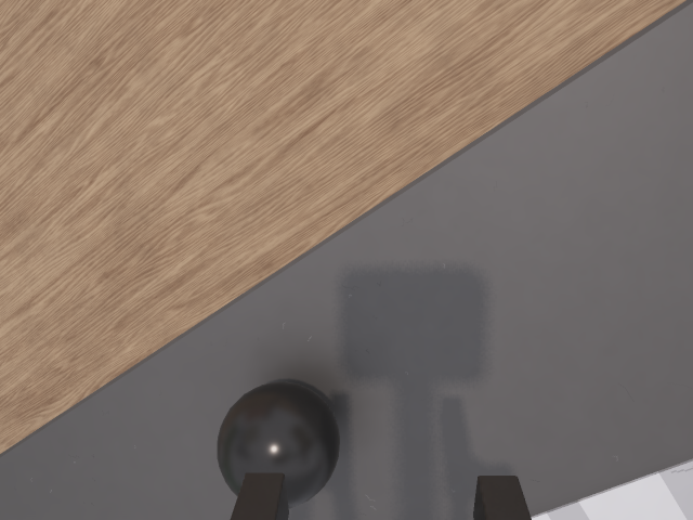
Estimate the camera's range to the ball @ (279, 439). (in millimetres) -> 233
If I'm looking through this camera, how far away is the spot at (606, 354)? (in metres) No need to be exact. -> 0.23
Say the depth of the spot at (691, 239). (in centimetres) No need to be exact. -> 21
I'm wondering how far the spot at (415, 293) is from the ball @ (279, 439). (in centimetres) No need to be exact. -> 9
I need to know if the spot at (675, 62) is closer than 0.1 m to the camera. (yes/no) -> No.
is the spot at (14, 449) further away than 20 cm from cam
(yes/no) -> Yes.
